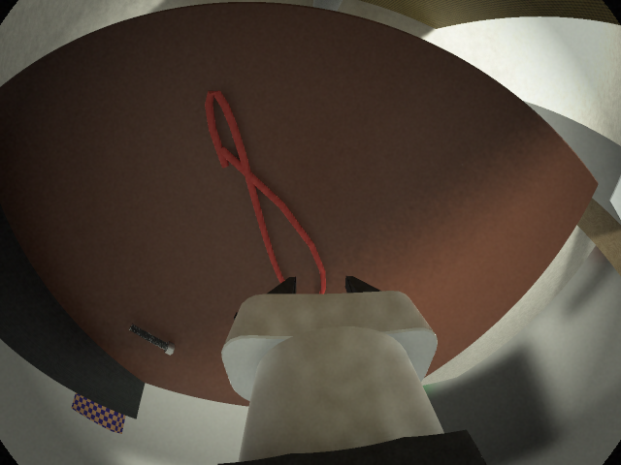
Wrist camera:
Measure how far the bolt seen at [153, 339] and point [313, 271] are from each other. (in cm) Round it. Close to 34 cm.
Range to the bolt seen at [153, 339]? (in cm) Round it. Around 32 cm.
What distance separates point [313, 271] from the camera? (in cm) Round it. Looks like 23 cm.
Which one is closer up, point [420, 219] or point [416, 22]? Point [420, 219] sits closer.
At what distance from the camera does point [558, 231] appear? (in cm) Round it. Maybe 21 cm.
